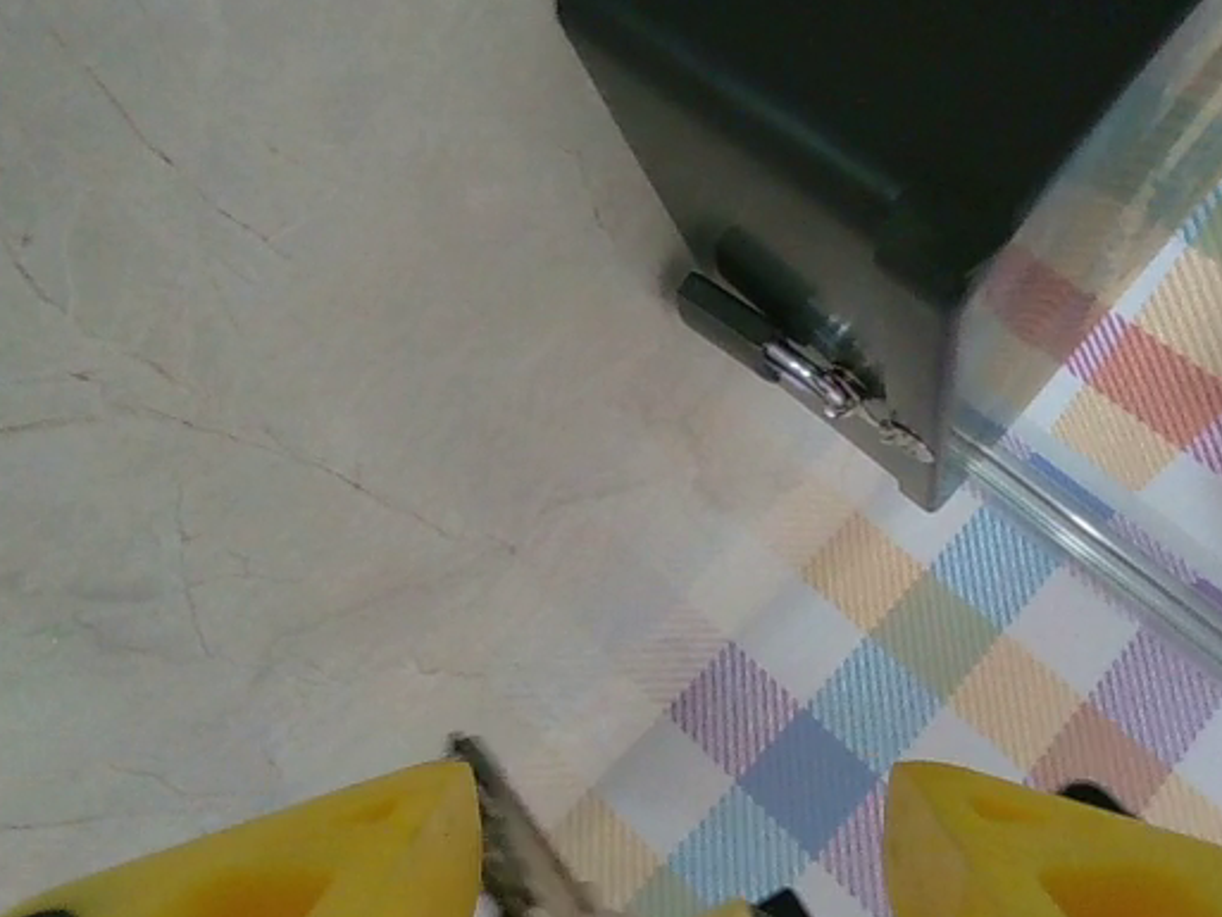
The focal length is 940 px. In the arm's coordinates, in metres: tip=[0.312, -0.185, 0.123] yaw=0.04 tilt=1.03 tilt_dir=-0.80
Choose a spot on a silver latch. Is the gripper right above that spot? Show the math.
Silver latch: pixel (806, 370)
Where the gripper would land: (81, 243)
Gap right in the picture ≈ 0.106 m
Gap up in the picture ≈ -0.111 m
Picture right, in the arm's axes = (cos(yaw), sin(yaw)) = (cos(0.04), sin(0.04)) = (0.999, 0.040)
Picture up, in the arm's axes = (-sin(yaw), cos(yaw)) = (-0.040, 0.999)
Move = gap right · picture right + gap up · picture up = 0.106 · (0.999, 0.040) + (-0.111) · (-0.040, 0.999) = (0.110, -0.107) m
Target = tip + move = (0.312, -0.185) + (0.110, -0.107) = (0.422, -0.292) m
Length of the move = √(0.110² + (-0.107)²) = 0.153 m
Lined up (within 0.02 m)? 0.153 ≥ 0.02, so no
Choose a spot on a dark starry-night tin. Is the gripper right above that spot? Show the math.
Dark starry-night tin: pixel (927, 48)
Where the gripper would land: (81, 243)
Gap right in the picture ≈ 0.096 m
Gap up in the picture ≈ 0.005 m
Picture right, in the arm's axes = (cos(yaw), sin(yaw)) = (cos(0.04), sin(0.04)) = (0.999, 0.040)
Picture up, in the arm's axes = (-sin(yaw), cos(yaw)) = (-0.040, 0.999)
Move = gap right · picture right + gap up · picture up = 0.096 · (0.999, 0.040) + 0.005 · (-0.040, 0.999) = (0.096, 0.009) m
Target = tip + move = (0.312, -0.185) + (0.096, 0.009) = (0.408, -0.176) m
Length of the move = √(0.096² + 0.009²) = 0.096 m
Lined up (within 0.02 m)? 0.096 ≥ 0.02, so no
